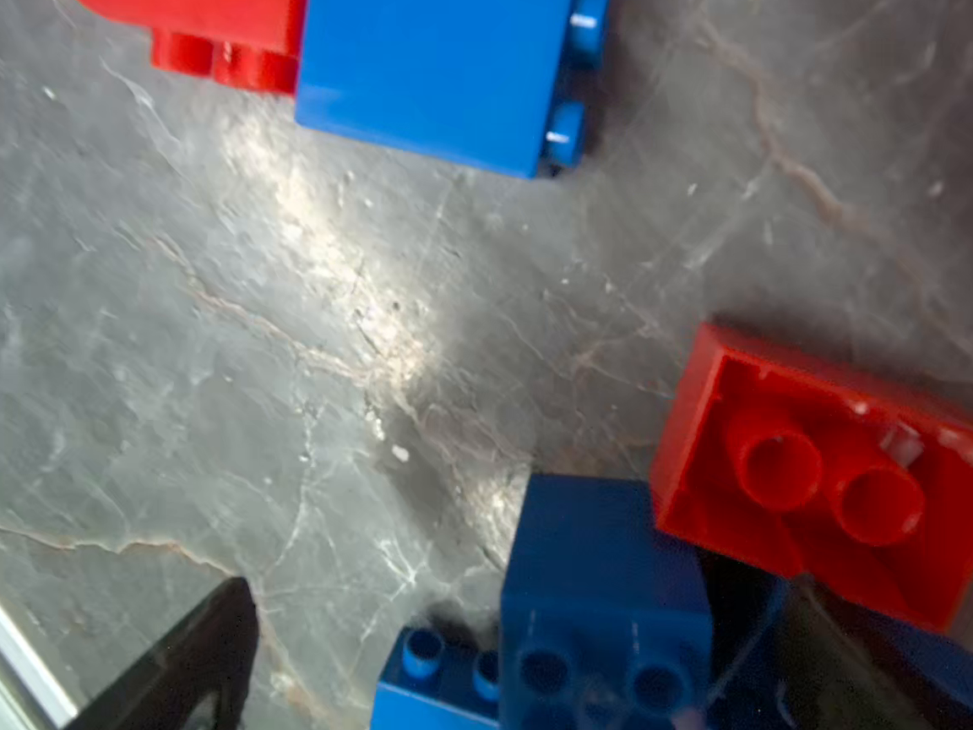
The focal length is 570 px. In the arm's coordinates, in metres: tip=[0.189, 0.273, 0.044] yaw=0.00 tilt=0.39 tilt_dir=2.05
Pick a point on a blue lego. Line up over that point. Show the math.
Blue lego: at (602, 633)
Spot straight below the gripper: (501, 615)
Error right in the image ≈ 0.016 m
Error up in the image ≈ 0.003 m
Image right, in the arm's axes = (cos(yaw), sin(yaw)) = (cos(0.00), sin(0.00)) = (1.000, 0.000)
Image up, in the arm's axes = (-sin(yaw), cos(yaw)) = (0.000, 1.000)
Move = error right · image right + error up · image up = 0.016 · (1.000, 0.000) + 0.003 · (0.000, 1.000) = (0.016, 0.003) m
Target = tip + move = (0.189, 0.273) + (0.016, 0.003) = (0.205, 0.276) m
Distance to move = √(0.016² + 0.003²) = 0.016 m
Lined up already (within 0.02 m)? 0.016 < 0.02, so yes
